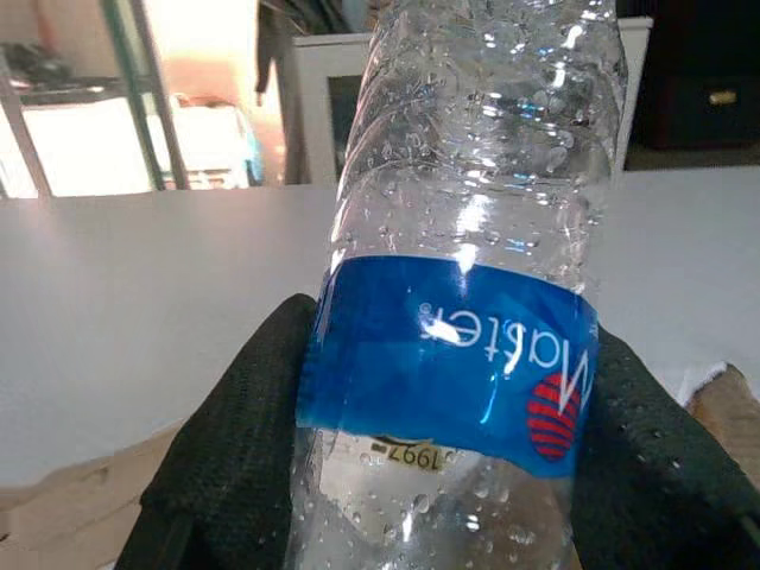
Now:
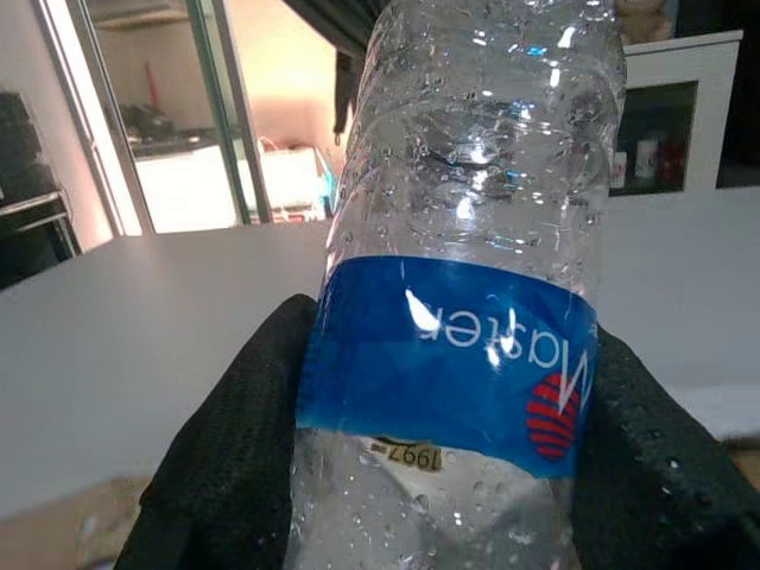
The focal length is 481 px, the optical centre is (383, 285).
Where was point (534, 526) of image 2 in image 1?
moved
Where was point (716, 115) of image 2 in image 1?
[629, 100]
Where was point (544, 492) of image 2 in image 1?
moved
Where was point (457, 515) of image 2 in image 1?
moved
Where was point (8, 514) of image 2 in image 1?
out of view
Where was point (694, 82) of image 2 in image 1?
hidden
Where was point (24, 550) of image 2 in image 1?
out of view
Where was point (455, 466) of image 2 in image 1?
moved
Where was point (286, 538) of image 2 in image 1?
on the gripper
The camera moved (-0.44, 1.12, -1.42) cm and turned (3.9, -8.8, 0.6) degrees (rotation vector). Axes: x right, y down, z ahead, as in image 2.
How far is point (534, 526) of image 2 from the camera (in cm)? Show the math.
Match in image 1: it moved, so can't triangulate
Estimated depth: about 6.7 cm
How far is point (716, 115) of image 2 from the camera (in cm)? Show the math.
Match in image 1: (629, 100)
Lens distortion: small
Without the rotation = (629, 100) rotated by (-3.9, 8.8, -0.6) degrees = (721, 118)
Disparity in x = 721 - 716 = 5 px, too small to triangulate
Estimated depth: about 92.0 cm
